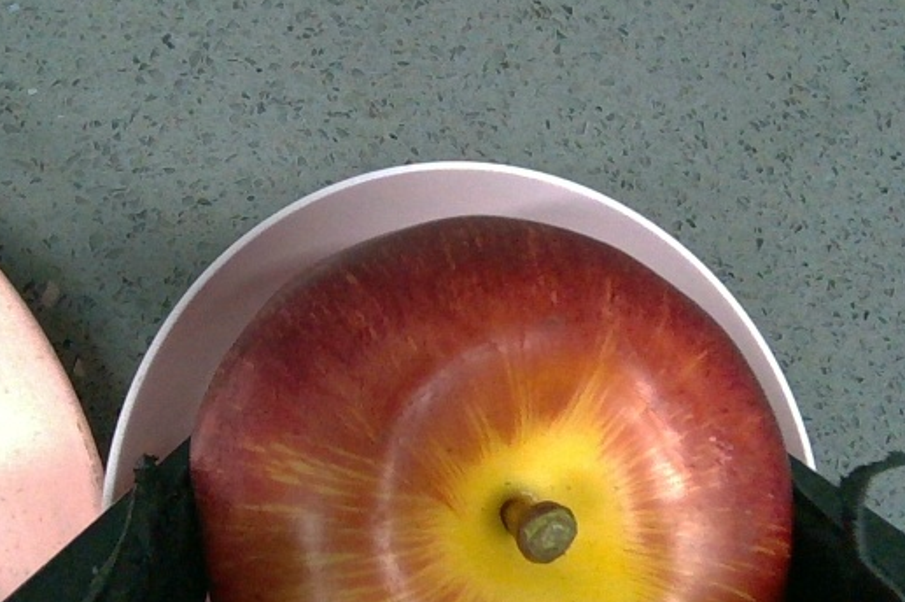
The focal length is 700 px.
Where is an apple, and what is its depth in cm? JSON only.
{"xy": [491, 473], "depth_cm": 7.6}
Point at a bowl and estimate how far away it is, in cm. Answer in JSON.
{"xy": [373, 203], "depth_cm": 12.2}
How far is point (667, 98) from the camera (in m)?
0.199
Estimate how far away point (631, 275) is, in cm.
8.4
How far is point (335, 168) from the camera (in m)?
0.171
